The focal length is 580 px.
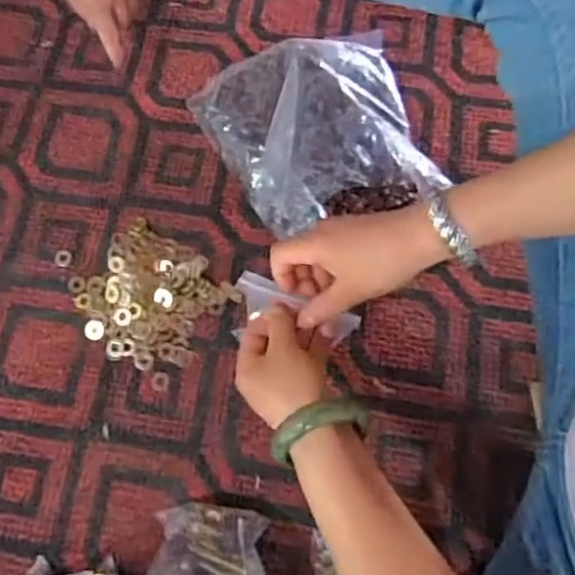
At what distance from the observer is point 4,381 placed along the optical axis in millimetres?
540

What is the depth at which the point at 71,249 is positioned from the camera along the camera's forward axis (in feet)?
1.903

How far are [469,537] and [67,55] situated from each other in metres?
0.633

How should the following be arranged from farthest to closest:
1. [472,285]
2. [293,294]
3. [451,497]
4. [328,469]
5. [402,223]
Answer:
[472,285]
[451,497]
[293,294]
[402,223]
[328,469]

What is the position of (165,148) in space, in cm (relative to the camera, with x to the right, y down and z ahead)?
(-13.6, -15.5, 61.9)

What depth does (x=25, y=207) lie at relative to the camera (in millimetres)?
584

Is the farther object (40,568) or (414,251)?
(40,568)

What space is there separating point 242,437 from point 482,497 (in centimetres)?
21.0

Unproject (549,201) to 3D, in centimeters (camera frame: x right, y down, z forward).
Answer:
(17.1, -6.1, 41.9)

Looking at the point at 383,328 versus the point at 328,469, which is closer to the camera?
the point at 328,469

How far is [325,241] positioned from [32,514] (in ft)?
1.172

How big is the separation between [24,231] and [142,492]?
28.3 cm

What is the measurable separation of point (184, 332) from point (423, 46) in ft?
1.390

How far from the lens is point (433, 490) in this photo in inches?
22.20

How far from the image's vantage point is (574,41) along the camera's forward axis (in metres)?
0.431

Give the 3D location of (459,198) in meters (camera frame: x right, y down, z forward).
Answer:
(0.116, -0.065, 0.424)

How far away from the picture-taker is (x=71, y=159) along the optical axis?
1.981 ft

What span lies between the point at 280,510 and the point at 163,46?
1.646 feet

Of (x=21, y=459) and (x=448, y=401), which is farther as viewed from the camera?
(x=448, y=401)

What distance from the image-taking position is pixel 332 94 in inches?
22.09

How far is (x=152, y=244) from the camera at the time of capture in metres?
0.587

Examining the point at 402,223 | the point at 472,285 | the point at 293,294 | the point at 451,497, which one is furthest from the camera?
the point at 472,285

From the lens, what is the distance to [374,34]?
0.669 metres
